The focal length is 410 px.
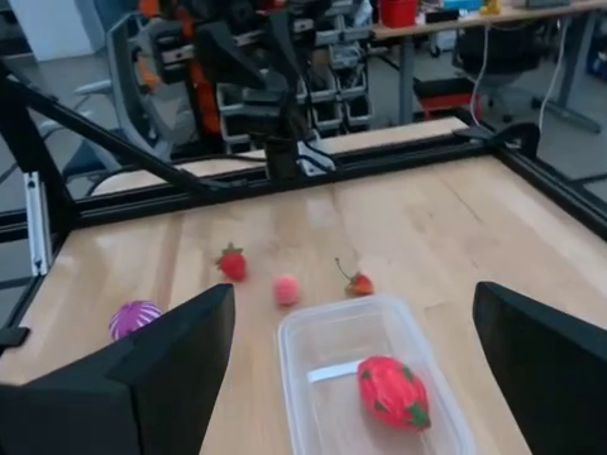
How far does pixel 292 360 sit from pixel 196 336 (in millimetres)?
291

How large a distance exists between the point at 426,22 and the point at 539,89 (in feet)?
5.328

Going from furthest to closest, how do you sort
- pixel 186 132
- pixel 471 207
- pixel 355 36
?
pixel 186 132 > pixel 355 36 > pixel 471 207

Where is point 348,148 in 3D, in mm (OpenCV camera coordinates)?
(84, -148, 765)

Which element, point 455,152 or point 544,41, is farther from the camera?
point 544,41

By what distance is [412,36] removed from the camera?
89.51 inches

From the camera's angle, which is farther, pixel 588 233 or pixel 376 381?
pixel 588 233

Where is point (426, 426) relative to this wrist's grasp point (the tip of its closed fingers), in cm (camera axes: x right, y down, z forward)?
(7.9, 13.0, 19.3)

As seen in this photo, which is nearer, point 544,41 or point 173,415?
point 173,415

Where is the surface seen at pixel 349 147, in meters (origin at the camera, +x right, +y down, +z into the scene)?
(0.088, -0.152, 0.773)

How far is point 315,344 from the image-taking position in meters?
0.391

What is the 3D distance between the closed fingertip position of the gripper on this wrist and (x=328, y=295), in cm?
37.0

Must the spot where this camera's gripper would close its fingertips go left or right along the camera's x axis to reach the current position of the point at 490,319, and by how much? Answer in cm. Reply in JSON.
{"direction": "right", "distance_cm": 3.1}

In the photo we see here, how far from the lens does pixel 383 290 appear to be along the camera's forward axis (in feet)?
1.534

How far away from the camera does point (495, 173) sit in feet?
2.128

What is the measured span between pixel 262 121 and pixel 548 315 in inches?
22.19

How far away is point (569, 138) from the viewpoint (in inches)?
99.17

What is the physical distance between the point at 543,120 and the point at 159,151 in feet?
8.249

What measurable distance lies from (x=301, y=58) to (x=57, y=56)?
564.8 cm

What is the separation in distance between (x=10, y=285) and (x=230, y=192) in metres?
1.847

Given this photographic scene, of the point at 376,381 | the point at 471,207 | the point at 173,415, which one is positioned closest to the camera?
the point at 173,415

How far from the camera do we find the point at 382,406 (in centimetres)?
31.1

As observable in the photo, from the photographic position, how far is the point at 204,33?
379 mm

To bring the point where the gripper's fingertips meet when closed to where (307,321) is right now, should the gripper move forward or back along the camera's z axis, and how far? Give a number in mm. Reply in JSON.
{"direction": "forward", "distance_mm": 273}

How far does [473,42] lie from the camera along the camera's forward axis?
8.403ft

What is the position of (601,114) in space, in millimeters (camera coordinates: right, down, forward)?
(2049, -778, 2737)

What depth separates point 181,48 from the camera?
396 millimetres
